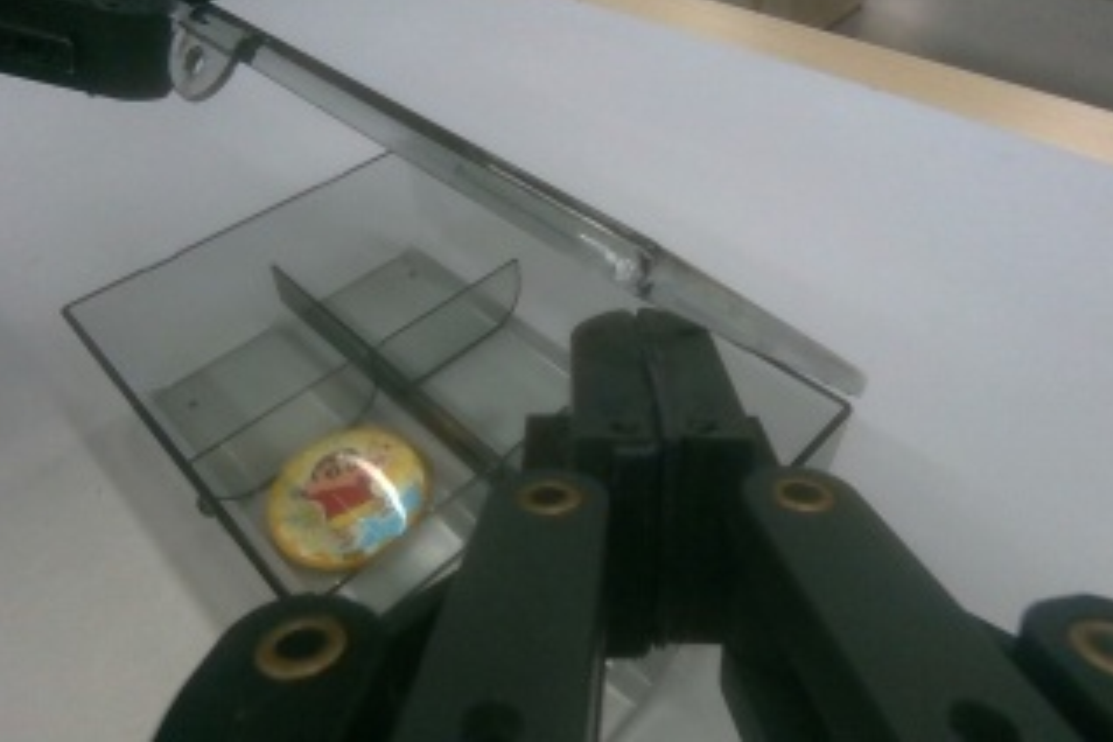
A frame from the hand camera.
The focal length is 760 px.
What's the round badge near (348,498)'s width? 4 centimetres
Estimate the distance between the camera and the round badge near (348,498). 21 centimetres
